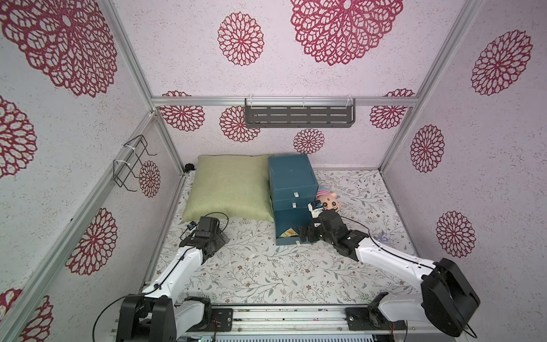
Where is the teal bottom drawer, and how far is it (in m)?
(294, 218), 0.953 m
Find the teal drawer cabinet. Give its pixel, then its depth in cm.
(293, 180), 89.4 cm
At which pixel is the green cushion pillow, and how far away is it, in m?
(242, 189), 0.988 m
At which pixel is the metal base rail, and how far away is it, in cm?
(374, 321), 66.4 cm
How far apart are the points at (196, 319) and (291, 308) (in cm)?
34.7
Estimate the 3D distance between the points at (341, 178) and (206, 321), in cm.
93.8
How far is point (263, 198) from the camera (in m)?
0.990
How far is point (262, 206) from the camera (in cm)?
96.6
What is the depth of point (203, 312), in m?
0.645
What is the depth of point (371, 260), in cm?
57.0
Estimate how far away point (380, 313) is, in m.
0.646
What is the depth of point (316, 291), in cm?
82.1
